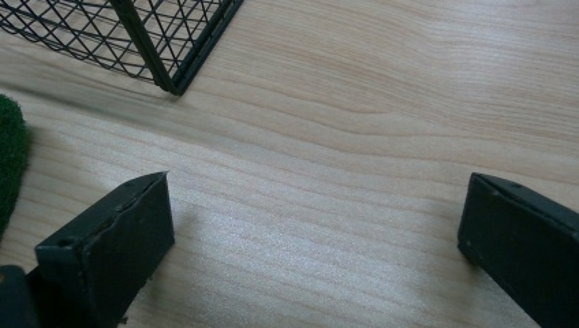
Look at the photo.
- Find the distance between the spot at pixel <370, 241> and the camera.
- About 9.5 centimetres from the camera.
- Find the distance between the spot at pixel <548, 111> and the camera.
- About 11.7 centimetres from the camera.
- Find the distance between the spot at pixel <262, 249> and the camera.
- About 9.5 centimetres from the camera.
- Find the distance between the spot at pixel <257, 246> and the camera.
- About 9.5 centimetres from the camera.
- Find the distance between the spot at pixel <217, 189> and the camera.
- About 10.4 centimetres from the camera.
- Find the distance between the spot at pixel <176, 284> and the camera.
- About 9.1 centimetres from the camera.
